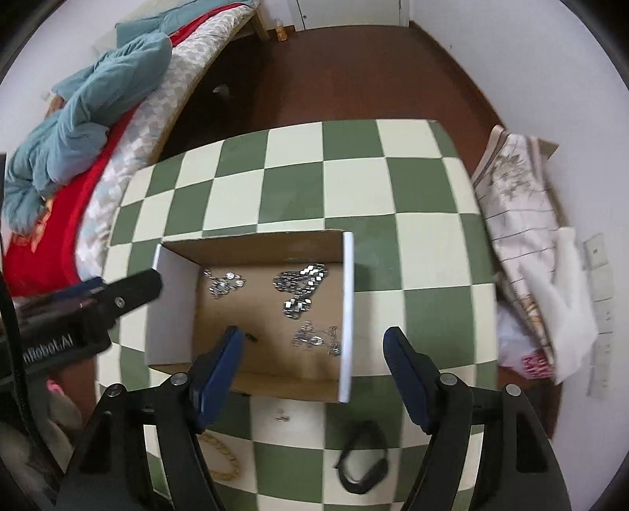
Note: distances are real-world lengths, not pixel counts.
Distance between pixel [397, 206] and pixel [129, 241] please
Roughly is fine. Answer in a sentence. From pixel [397, 206] to pixel [129, 241] it is 39 centimetres.
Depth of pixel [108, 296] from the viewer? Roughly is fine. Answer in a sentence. Seen from the camera, pixel [108, 296] lies at a depth of 9 centimetres.
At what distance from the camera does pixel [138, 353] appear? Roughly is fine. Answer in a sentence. Pixel [138, 353] sits 25 centimetres from the camera.
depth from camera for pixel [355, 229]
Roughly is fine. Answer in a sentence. Measured from the camera, pixel [355, 229] is 25 centimetres away.
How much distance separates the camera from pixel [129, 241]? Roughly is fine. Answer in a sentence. Seen from the camera, pixel [129, 241] lies at a depth of 31 centimetres.
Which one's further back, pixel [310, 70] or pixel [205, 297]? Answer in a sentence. Between pixel [205, 297] and pixel [310, 70], the one that lies farther from the camera is pixel [310, 70].
